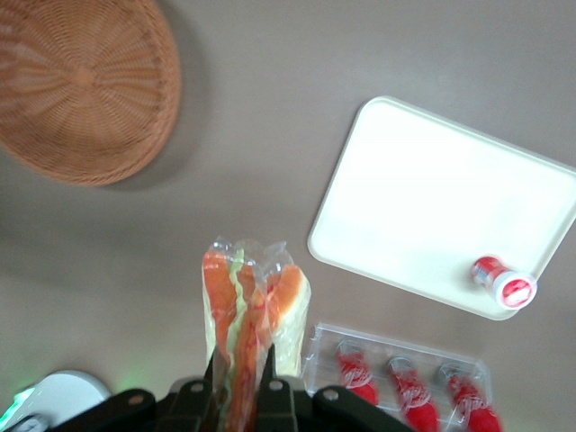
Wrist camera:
Input: What's the camera's distance to the sandwich @ (x=255, y=310)?
[a] 0.218 m
[b] 0.144 m
Output: [b]
Input: Give me the difference in range between the spot at pixel (x=400, y=409) and the spot at pixel (x=173, y=22), the first being farther.
[a] 0.092 m
[b] 0.145 m
Output: [a]
Input: Find the distance between the spot at pixel (x=34, y=271) and the camera.
[a] 1.295 m
[b] 0.874 m
[c] 0.590 m
[d] 0.398 m
Output: [c]
Input: Can you tell how far the spot at pixel (x=118, y=294) is from the camera?
[a] 0.597 m
[b] 0.416 m
Output: [a]
Input: The spot at pixel (x=181, y=43) is how far from the camera?
[a] 0.491 m
[b] 0.243 m
Output: [a]
Input: Depth estimate for the spot at pixel (x=353, y=31), please.
[a] 0.222 m
[b] 0.483 m
Output: [b]
Input: Find the distance between the spot at pixel (x=52, y=150) and the camera.
[a] 0.253 m
[b] 0.507 m
[c] 0.358 m
[d] 0.718 m
Output: [b]
